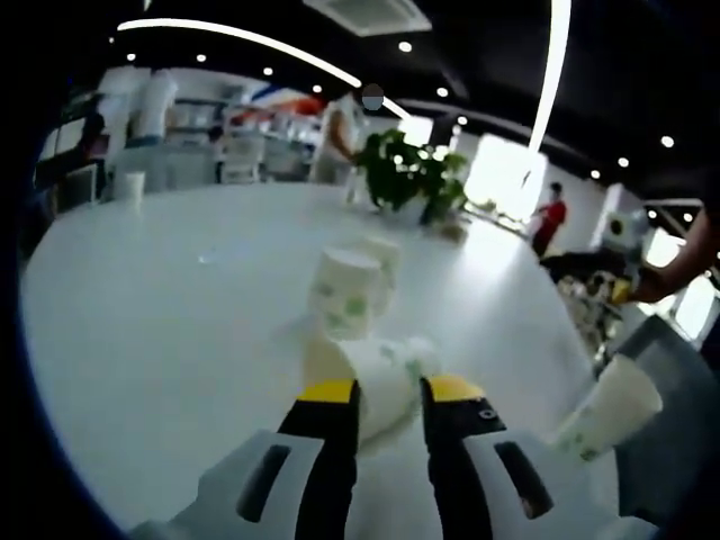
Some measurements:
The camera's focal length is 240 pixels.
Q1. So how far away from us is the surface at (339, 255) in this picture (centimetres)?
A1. 19.4 cm.

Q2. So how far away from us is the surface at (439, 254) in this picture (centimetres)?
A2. 57.3 cm.

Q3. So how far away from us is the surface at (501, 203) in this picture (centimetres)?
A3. 485.8 cm.

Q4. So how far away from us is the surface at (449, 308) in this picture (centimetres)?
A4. 34.2 cm.

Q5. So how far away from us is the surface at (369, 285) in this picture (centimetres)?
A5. 19.8 cm.

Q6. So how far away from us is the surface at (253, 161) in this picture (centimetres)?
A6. 210.8 cm.

